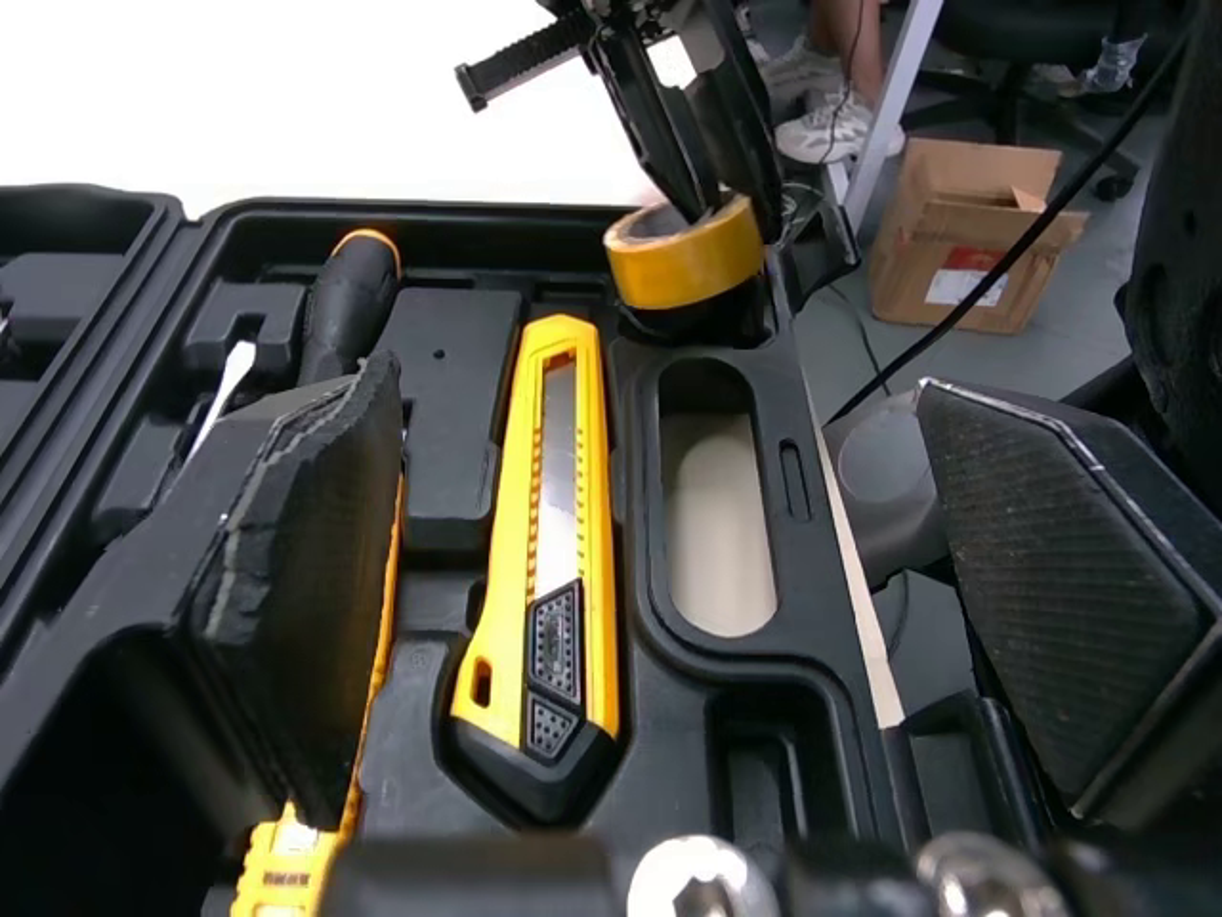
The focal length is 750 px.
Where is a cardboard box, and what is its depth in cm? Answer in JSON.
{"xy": [965, 201], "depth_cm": 128.4}
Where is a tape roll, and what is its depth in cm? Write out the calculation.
Location: (669, 262)
Edges: (614, 271), (759, 230)
Apparent span = √((759 - 614)² + (271 - 230)²) = 151 px
True span ≈ 4.1 cm
Distance from the camera = focal length · true span / apparent span = 750 · 4.1 / 151 = 20.4 cm
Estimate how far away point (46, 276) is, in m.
0.235
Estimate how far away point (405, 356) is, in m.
0.215
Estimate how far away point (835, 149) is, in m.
1.487
